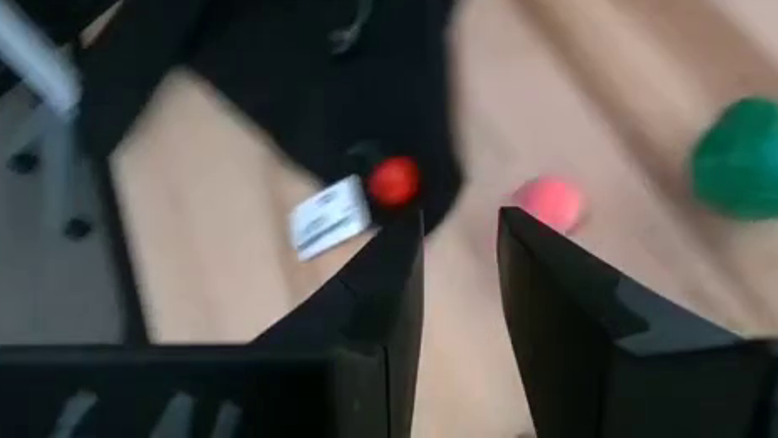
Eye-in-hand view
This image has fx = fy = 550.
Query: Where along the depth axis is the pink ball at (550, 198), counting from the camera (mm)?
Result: Maybe 268mm.
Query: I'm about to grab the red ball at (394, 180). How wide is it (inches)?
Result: I'd estimate 1.2in.
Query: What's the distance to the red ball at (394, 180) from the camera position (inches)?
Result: 12.2in from the camera.
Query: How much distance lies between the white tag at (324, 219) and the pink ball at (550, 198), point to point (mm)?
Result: Roughly 143mm in a straight line.
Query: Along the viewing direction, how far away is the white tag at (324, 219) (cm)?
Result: Approximately 34.0cm.
